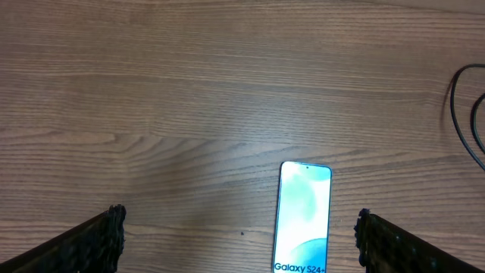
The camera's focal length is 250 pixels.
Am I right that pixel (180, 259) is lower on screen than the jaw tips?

Yes.

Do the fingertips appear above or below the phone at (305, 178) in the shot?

The fingertips appear below the phone at (305, 178) in the shot.

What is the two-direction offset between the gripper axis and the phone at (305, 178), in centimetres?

It's 9 centimeters to the right and 14 centimeters down in the gripper's frame.

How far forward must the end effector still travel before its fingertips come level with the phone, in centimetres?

Estimated 22 centimeters.

